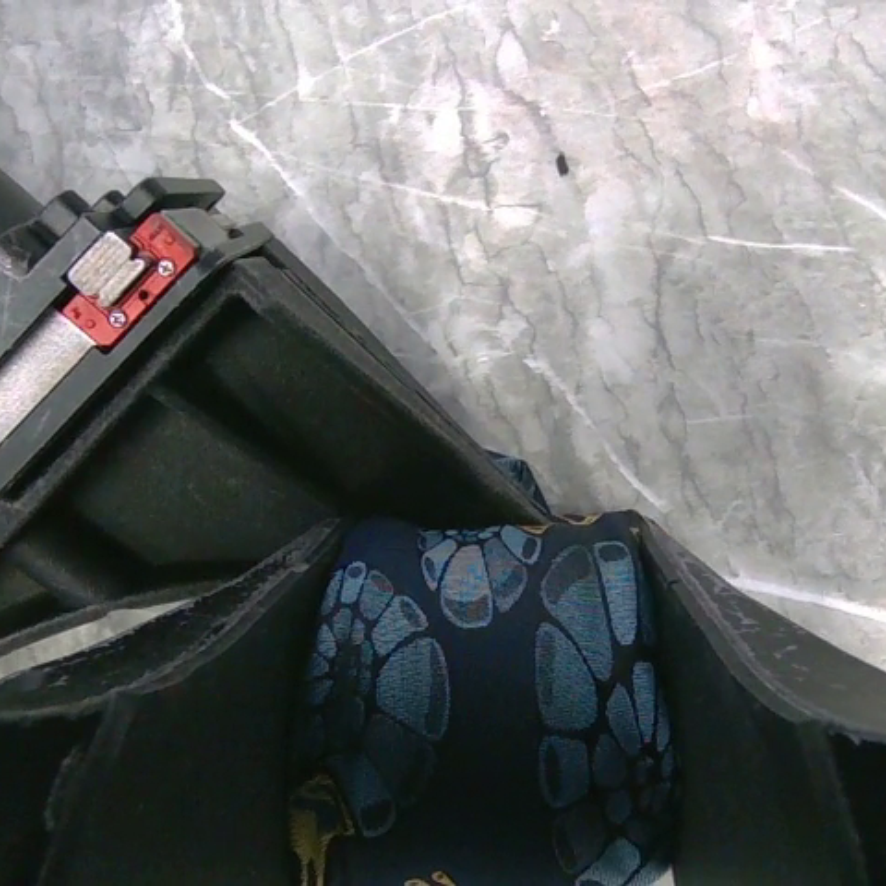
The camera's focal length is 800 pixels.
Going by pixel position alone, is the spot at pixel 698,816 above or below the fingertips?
The spot at pixel 698,816 appears below the fingertips in the photo.
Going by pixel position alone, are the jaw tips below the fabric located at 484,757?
No.
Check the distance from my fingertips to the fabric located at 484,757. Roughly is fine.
Estimated at 0.05 metres.
